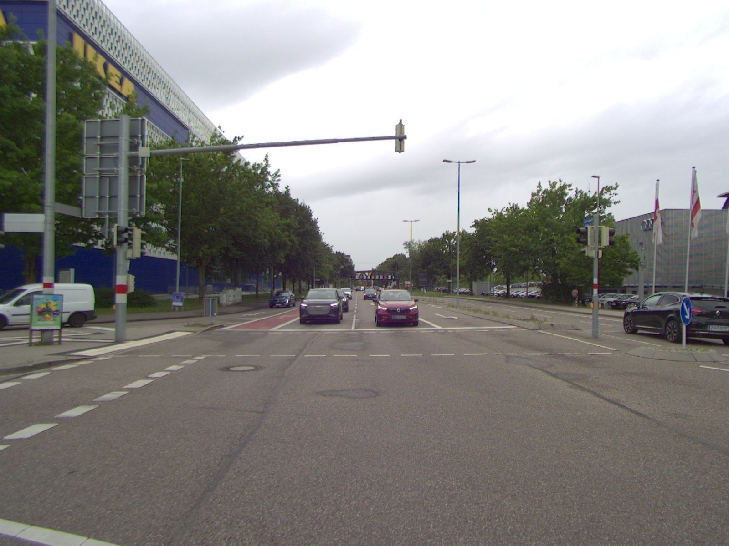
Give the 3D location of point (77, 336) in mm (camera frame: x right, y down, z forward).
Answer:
(-8220, 1737, 12925)

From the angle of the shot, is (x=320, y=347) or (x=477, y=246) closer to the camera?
(x=320, y=347)

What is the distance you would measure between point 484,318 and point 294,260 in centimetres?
4895

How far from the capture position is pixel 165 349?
33.5ft

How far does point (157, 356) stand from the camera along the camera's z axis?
9.03 metres

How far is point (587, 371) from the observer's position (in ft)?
25.5

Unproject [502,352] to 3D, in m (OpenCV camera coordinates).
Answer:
(3.02, 1.68, 9.74)

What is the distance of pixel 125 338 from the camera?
12456mm

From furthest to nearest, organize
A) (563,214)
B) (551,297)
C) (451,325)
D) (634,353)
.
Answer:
(551,297)
(563,214)
(451,325)
(634,353)

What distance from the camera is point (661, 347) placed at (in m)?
9.49

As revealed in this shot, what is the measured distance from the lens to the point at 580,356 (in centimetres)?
924

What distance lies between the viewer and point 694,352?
920cm

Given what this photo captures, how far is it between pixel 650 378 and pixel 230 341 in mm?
9414

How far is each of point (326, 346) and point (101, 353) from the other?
4.88 m

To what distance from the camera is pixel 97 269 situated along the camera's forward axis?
4641 cm

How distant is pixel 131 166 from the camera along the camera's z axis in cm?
1313

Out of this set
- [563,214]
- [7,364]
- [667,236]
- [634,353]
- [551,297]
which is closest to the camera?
[7,364]

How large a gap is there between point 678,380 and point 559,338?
5.31 meters

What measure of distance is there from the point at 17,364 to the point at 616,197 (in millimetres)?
48243

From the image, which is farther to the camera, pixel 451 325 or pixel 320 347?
pixel 451 325

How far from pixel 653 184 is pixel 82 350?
111ft

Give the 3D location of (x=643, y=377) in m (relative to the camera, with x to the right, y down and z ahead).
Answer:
(4.53, 1.64, 7.25)
